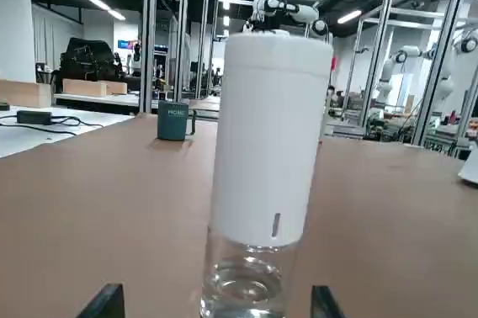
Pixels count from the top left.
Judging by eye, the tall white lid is 17 centimetres from the camera.
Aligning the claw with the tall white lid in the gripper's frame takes 3 centimetres right and 7 centimetres up.
